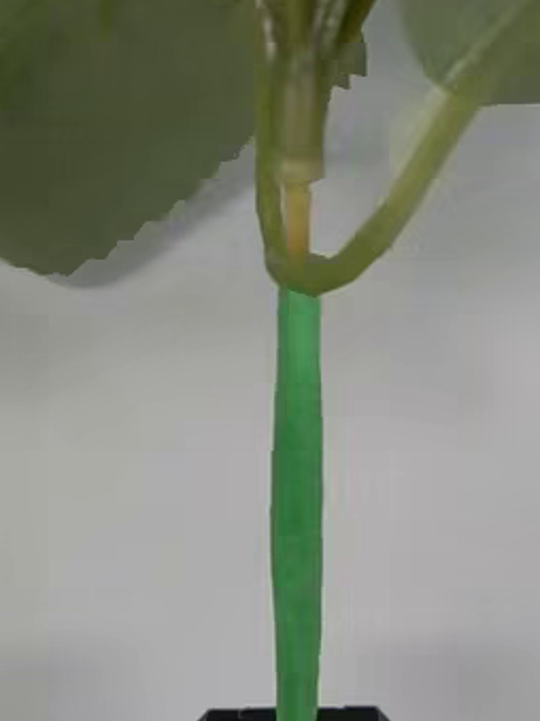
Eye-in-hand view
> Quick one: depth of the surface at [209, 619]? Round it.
16cm
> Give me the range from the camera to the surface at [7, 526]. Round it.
16cm
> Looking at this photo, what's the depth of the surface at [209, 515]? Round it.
16cm
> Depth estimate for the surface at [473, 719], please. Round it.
17cm
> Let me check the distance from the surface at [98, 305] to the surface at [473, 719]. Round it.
11cm
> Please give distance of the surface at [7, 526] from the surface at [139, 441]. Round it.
3cm
